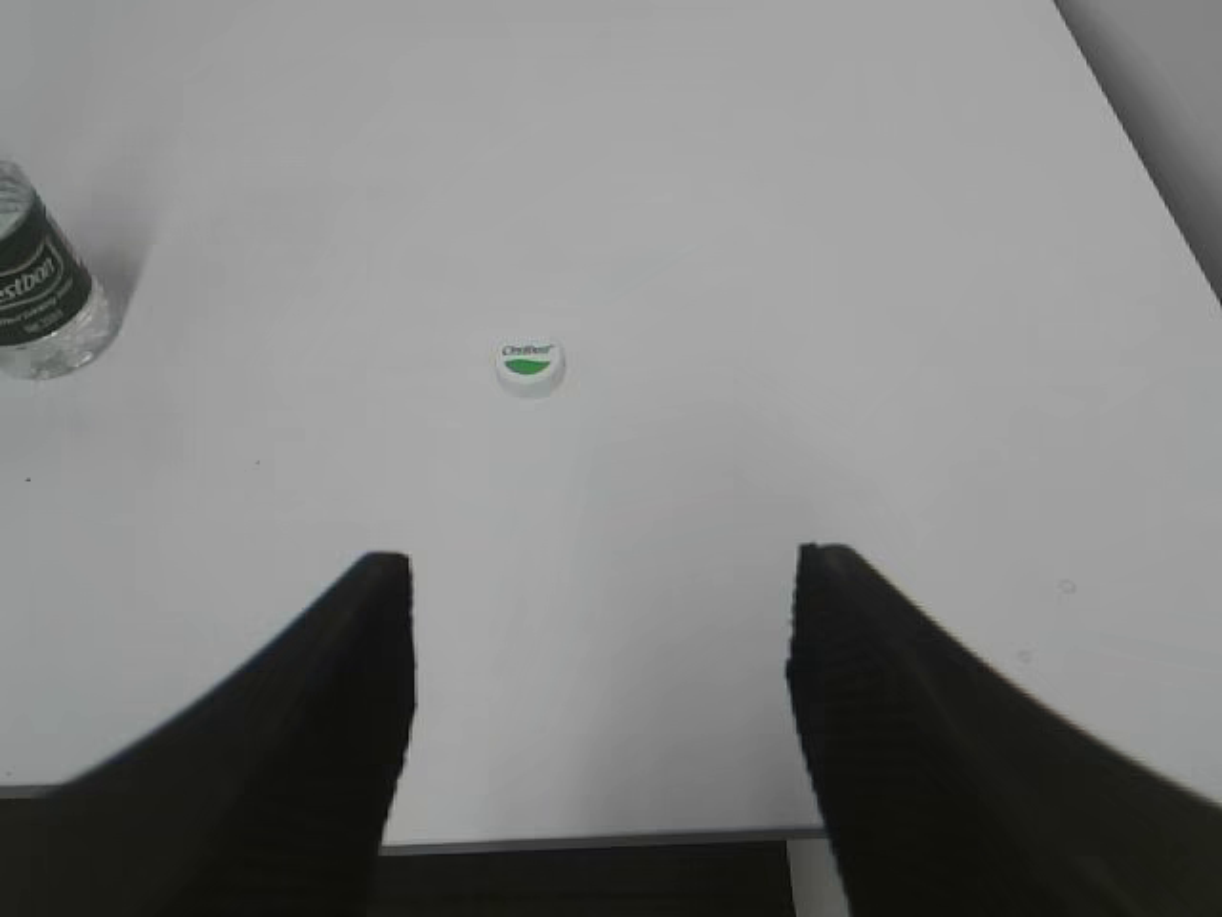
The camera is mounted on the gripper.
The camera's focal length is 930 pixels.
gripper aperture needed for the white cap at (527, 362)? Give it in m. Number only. 0.031
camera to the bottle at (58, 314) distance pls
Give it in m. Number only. 0.436
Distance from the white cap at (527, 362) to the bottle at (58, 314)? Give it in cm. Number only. 21.7
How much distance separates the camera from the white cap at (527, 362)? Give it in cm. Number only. 44.1
